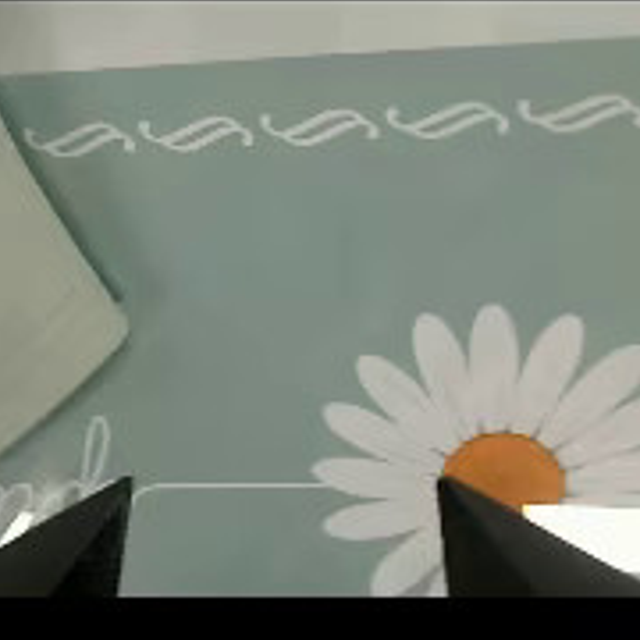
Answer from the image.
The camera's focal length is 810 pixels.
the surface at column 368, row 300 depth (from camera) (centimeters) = 24.4
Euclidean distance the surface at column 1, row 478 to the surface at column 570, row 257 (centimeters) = 20.4
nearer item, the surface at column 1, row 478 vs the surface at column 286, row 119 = surface at column 286, row 119
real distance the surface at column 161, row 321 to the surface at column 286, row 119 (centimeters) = 7.4
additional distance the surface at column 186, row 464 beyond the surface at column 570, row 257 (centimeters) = 3.8
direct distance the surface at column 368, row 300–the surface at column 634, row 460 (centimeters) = 9.4
